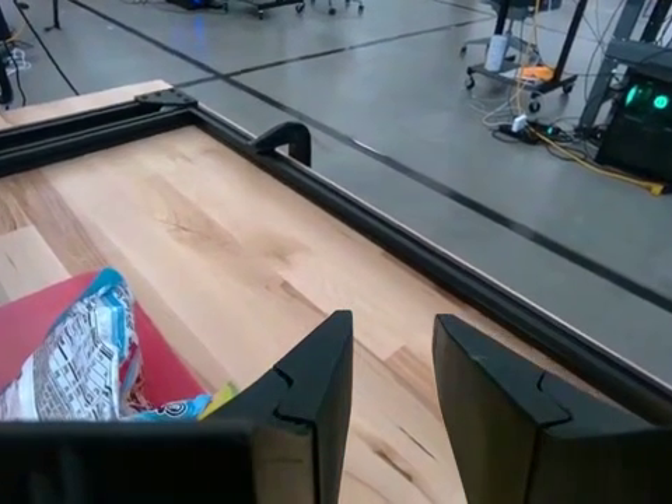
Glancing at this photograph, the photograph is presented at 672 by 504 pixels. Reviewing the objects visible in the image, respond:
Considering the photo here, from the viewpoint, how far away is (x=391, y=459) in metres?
0.275

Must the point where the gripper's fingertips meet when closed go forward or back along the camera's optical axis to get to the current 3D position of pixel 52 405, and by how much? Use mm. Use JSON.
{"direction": "forward", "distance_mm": 116}

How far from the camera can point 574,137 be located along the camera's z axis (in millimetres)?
2772

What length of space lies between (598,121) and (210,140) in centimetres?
294.5

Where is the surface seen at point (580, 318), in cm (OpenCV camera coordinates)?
(87.8, 23.9, 160.4)

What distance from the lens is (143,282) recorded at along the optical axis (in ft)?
1.256

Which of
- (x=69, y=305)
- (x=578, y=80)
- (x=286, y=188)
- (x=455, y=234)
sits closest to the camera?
(x=69, y=305)

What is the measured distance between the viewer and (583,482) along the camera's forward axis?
0.159ft

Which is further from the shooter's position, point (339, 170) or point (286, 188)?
point (339, 170)

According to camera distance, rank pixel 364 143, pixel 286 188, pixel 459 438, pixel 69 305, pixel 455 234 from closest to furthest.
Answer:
pixel 459 438, pixel 69 305, pixel 286 188, pixel 455 234, pixel 364 143

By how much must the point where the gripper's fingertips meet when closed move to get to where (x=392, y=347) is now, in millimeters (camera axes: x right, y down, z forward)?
(28, 53, 232)

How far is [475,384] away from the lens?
0.252ft

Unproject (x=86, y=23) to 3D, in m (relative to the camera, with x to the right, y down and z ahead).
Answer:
(-2.291, -2.102, 4.257)

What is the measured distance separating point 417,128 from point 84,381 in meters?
2.810

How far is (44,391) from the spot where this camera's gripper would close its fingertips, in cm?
20.7

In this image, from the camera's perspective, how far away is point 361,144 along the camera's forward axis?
2.619m

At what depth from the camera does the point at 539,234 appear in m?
2.011

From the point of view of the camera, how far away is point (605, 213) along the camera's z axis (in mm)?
2169

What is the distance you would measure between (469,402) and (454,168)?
2.492 metres

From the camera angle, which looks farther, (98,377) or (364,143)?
(364,143)

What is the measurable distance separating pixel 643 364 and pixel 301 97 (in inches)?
99.39

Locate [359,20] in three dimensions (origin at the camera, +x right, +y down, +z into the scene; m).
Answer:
(0.250, -2.473, 4.866)

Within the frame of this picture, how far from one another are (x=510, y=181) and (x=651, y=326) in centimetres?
103.1

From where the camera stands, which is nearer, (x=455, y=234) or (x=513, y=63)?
(x=455, y=234)

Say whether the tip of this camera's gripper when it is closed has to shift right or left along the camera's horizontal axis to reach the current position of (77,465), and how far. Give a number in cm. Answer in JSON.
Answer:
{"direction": "left", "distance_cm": 3.4}

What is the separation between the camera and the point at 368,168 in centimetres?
240.4

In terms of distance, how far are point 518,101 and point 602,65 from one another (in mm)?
550
